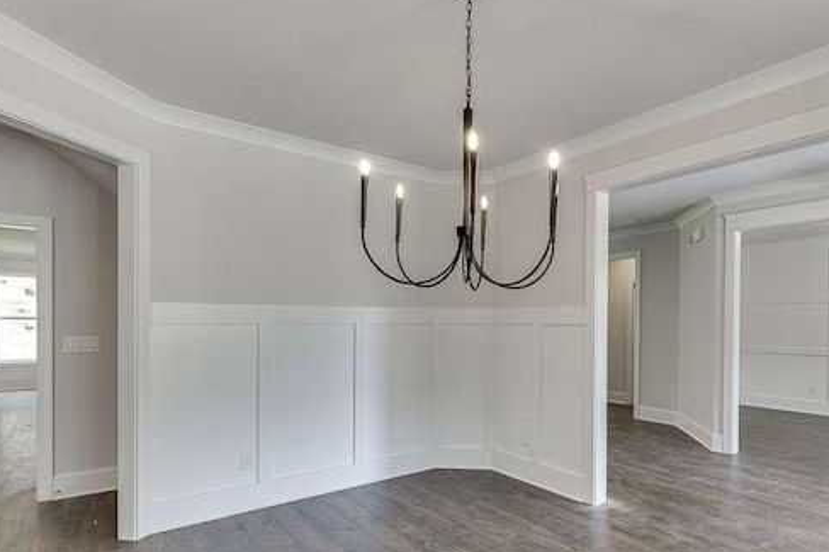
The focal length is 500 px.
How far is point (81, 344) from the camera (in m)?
3.762
